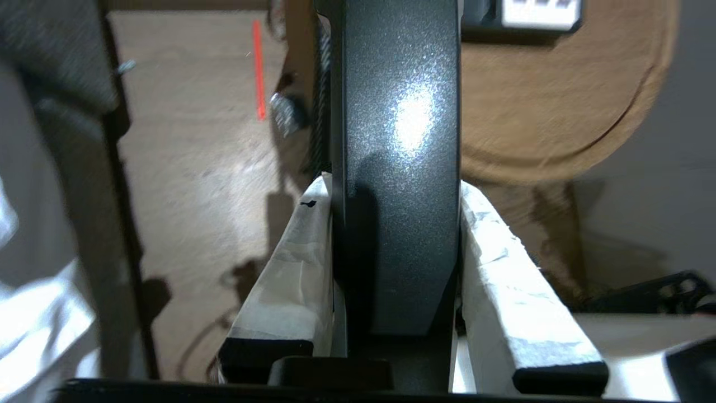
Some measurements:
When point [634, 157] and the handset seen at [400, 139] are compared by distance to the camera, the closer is the handset seen at [400, 139].
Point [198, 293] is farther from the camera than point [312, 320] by 28.5 inches.
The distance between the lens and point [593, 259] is 41.2 inches.
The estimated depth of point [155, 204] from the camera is 30.4 inches.
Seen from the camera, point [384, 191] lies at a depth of 3.5 inches.
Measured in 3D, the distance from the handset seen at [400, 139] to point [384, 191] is 0.5 inches.
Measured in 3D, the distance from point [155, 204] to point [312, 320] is 32.6 inches.
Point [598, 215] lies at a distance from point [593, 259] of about 5.4 inches.
